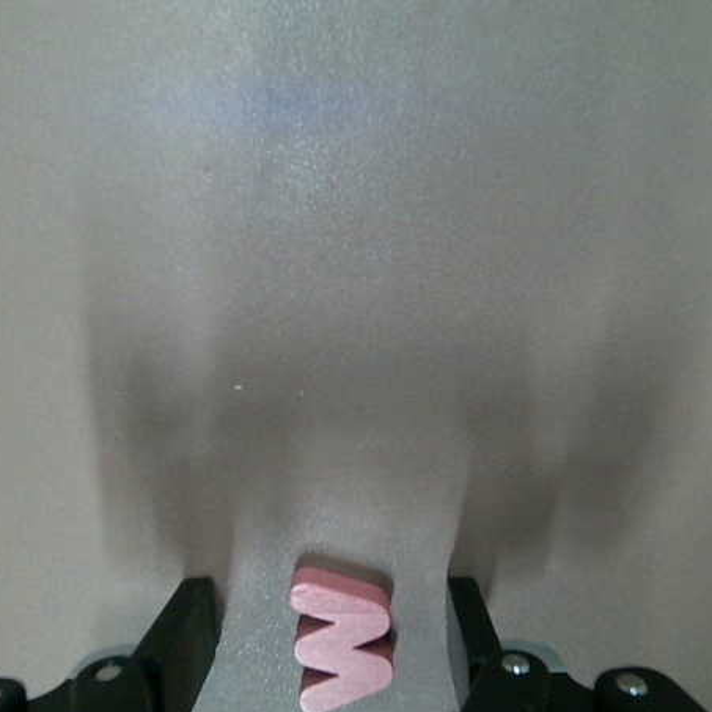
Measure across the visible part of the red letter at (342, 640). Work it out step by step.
Actual span ≈ 3.3 cm
Edge pixels: (338, 571), (347, 703)
Apparent span = √((347 − 338)² + (703 − 571)²) = 132 px
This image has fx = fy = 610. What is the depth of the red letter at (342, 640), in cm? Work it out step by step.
Depth = focal length × actual span ÷ apparent span = 610 × 3.3 ÷ 132 = 15.2 cm
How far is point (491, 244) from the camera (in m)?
0.138
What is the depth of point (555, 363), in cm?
14.3
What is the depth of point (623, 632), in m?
0.155
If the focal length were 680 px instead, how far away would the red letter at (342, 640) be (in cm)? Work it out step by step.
Depth = focal length × actual span ÷ apparent span = 680 × 3.3 ÷ 132 = 17.0 cm
